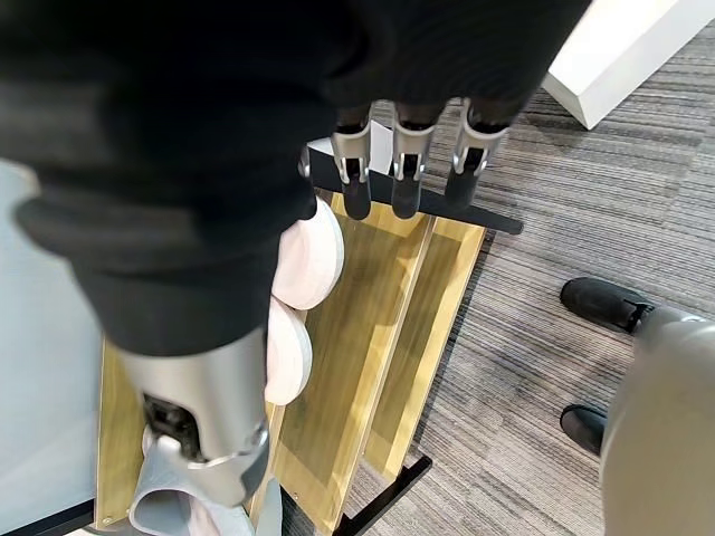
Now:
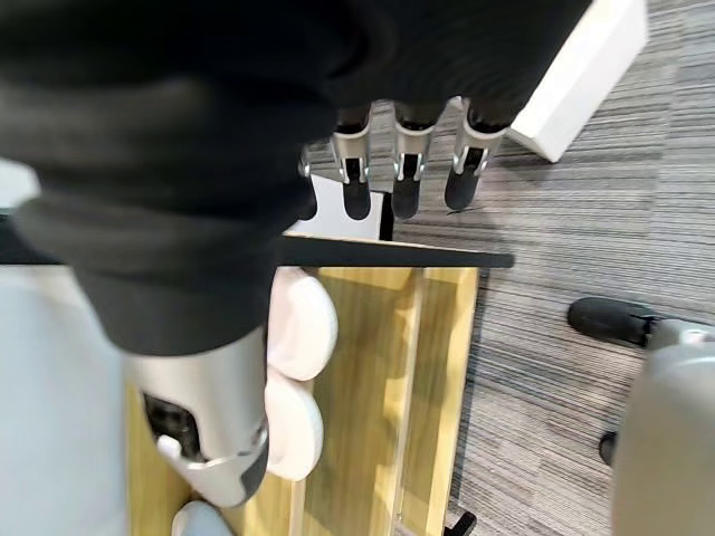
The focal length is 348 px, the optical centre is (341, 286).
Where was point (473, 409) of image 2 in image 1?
[449, 366]
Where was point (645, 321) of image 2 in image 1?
[636, 307]
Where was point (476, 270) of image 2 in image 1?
[482, 231]
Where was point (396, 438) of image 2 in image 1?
[374, 381]
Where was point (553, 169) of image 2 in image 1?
[586, 137]
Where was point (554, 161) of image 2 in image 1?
[589, 128]
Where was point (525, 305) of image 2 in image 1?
[522, 275]
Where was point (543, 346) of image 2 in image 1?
[530, 317]
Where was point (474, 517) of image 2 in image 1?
[430, 461]
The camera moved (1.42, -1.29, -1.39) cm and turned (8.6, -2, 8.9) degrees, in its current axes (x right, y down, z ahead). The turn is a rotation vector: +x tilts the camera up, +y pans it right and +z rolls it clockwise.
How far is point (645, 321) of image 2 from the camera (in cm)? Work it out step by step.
Same point in image 1: (636, 307)
Lens distortion: small
Without the rotation = (636, 307) rotated by (-8.6, 2, -8.9) degrees = (665, 312)
Shift in x = 665 − 645 = 20 px
Pixels from centre = 665 − 341 = 324 px
Depth = (focal length × move right − pixels from centre × move ahead) / shift = (348 × 1.42 − 324 × (-1.39)) / 20 = (494.16 − (-450.36)) / 20 = 944.52 / 20 = 47.2 cm
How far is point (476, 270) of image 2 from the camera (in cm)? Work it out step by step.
Same point in image 1: (482, 231)
Lens distortion: small
Without the rotation = (482, 231) rotated by (-8.6, 2, -8.9) degrees = (488, 261)
Shift in x = 488 − 476 = 12 px
Pixels from centre = 488 − 341 = 147 px
Depth = (focal length × move right − pixels from centre × move ahead) / shift = (348 × 1.42 − 147 × (-1.39)) / 12 = (494.16 − (-204.33)) / 12 = 698.49 / 12 = 58.2 cm
